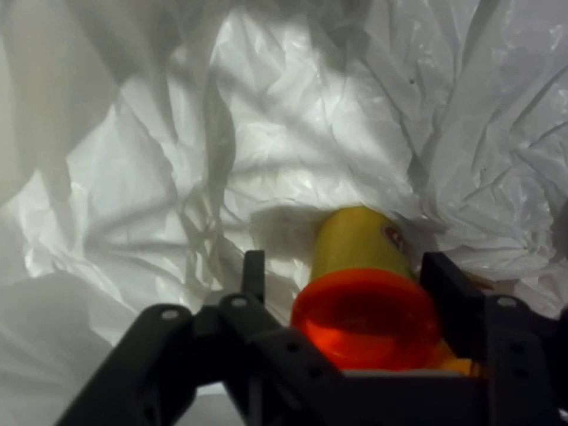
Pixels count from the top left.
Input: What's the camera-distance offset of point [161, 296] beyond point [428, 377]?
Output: 2.8 inches.
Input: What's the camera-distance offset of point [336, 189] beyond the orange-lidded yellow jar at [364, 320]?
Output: 1.3 inches.
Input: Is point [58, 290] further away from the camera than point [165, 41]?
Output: Yes.
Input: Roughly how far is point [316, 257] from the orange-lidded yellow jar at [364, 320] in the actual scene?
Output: 1.3 inches.
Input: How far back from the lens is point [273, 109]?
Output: 6.4 inches.
